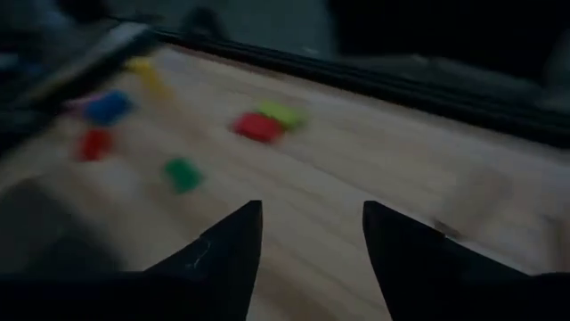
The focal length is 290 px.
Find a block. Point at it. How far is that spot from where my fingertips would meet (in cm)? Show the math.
Where the fingertips would meet: at (315, 210), depth ≈ 10.9 cm
Block: at (256, 126), depth ≈ 37.3 cm
Ahead = object depth - fingertip depth = 37.3 - 10.9 = 26.4 cm
Right of the fingertips ≈ -5.1 cm
Down from the fingertips ≈ -6.4 cm
Distance = √(ahead² + right² + down²) = √(26.4² + (-5.1)² + (-6.4)²) = 27.6 cm
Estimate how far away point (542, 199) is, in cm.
24.9
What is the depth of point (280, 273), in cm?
26.3
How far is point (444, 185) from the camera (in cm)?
27.8
